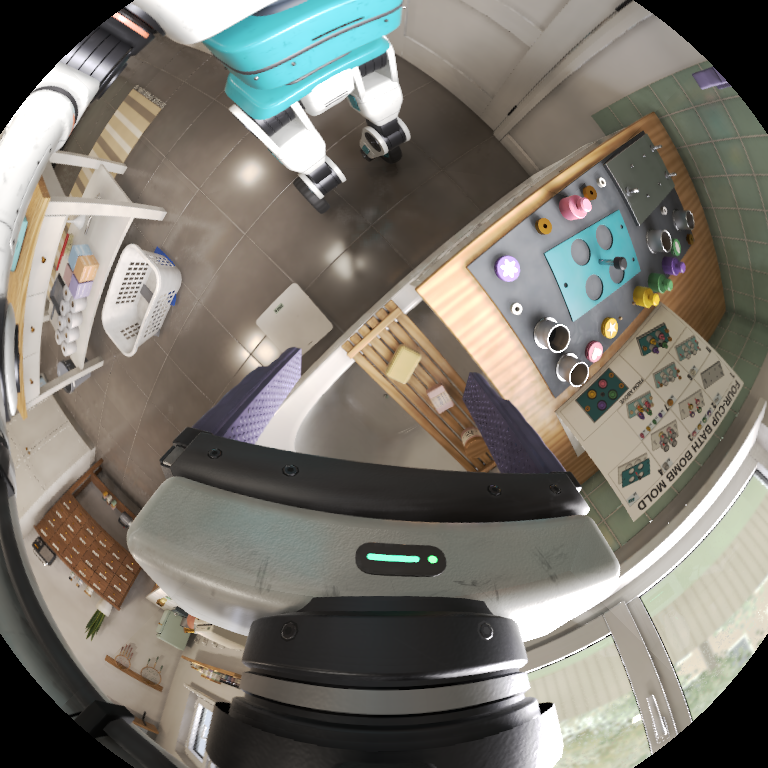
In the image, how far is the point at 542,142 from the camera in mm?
723

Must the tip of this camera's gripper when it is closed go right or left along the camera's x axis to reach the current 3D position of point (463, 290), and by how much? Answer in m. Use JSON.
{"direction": "right", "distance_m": 0.134}

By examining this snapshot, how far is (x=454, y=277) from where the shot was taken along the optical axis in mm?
427

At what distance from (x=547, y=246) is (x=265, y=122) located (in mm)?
627

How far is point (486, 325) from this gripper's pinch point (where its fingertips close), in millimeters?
323

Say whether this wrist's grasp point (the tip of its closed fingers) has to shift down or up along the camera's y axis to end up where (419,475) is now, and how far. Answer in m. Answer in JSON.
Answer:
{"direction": "down", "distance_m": 0.034}

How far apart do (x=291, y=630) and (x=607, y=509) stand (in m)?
0.83

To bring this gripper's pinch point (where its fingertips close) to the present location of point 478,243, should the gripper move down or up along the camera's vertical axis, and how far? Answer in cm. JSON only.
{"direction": "up", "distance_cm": 22.8}

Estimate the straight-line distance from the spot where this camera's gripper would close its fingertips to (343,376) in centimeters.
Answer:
105.8

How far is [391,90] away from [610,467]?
3.306 ft

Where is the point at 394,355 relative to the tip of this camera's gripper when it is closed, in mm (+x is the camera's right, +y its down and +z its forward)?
(29, -71, 552)

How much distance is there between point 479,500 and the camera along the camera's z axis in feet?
0.23

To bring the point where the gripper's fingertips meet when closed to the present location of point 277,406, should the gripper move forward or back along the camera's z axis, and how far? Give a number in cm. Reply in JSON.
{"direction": "back", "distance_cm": 5.0}

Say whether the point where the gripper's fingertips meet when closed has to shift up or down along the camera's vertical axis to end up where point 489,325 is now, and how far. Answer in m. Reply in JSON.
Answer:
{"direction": "up", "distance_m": 0.096}

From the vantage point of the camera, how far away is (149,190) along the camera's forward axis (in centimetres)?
94.0

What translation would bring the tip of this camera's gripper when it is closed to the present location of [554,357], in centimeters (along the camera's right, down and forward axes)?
(33.2, -4.4, 25.9)

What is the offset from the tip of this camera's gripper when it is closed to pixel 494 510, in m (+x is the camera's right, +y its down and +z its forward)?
(0.029, 0.042, -0.143)

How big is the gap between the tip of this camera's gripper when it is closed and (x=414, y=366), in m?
0.56

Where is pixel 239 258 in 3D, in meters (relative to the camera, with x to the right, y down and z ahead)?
(-0.733, -0.637, 1.168)

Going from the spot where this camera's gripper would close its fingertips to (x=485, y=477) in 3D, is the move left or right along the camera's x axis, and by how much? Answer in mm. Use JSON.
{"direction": "right", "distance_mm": 31}
